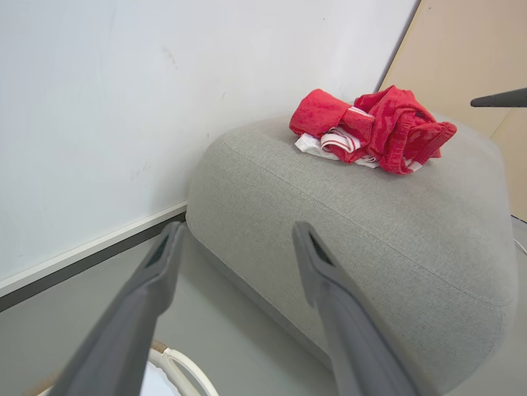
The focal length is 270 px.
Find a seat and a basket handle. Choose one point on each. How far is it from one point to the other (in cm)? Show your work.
Seat: at (375, 231), depth ≈ 37.9 cm
Basket handle: at (170, 363), depth ≈ 36.8 cm
Offset across the image ≈ 34.1 cm
Depth offset = 37.9 - 36.8 = 1.1 cm
Distance = sqrt(offset across the image^2 + depth offset^2) = sqrt(34.1^2 + 1.1^2) = 34.1 cm
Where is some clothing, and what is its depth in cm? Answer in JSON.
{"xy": [370, 127], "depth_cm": 42.2}
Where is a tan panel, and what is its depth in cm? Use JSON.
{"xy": [485, 48], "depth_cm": 107.1}
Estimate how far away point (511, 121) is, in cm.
107.3
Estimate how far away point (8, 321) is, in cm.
48.7
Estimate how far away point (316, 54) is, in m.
0.843
